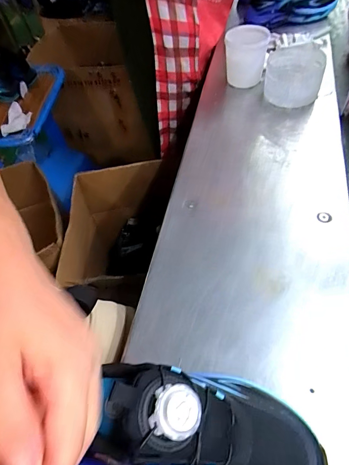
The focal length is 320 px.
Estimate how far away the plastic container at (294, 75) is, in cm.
54.7
